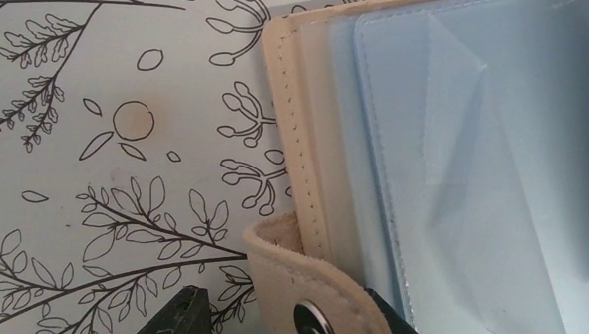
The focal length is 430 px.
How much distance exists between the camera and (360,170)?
0.09m

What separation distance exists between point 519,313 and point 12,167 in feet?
0.38

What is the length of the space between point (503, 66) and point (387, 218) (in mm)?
40

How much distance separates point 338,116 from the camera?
92mm

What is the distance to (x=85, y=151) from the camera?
0.304 feet

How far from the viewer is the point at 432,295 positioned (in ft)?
0.31

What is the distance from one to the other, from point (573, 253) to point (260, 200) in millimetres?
69

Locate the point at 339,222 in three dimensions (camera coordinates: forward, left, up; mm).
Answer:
(96, -10, -12)

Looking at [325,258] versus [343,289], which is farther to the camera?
[325,258]

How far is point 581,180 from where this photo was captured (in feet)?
0.32

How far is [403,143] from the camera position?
0.09m

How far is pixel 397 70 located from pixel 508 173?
0.03 m

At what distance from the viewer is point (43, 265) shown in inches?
3.69

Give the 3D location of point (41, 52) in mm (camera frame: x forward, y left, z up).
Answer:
(89, 55, 25)

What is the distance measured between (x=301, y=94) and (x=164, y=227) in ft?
0.14

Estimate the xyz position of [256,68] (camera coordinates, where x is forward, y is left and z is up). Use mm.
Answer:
(95, 8, 22)

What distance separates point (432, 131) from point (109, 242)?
0.243 ft

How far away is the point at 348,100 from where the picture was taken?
0.09 metres

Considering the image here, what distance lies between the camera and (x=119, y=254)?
0.10 metres
